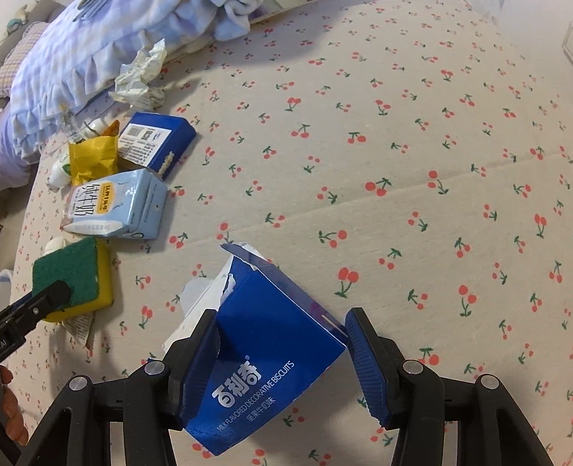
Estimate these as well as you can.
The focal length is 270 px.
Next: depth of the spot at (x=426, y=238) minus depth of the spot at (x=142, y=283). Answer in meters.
-0.042 metres.
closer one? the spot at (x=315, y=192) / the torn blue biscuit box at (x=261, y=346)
The torn blue biscuit box at (x=261, y=346).
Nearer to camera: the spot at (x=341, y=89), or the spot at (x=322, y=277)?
The spot at (x=322, y=277).
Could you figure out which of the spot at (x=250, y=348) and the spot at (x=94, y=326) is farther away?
The spot at (x=94, y=326).
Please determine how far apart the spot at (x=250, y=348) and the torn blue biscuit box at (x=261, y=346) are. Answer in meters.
0.004 metres.
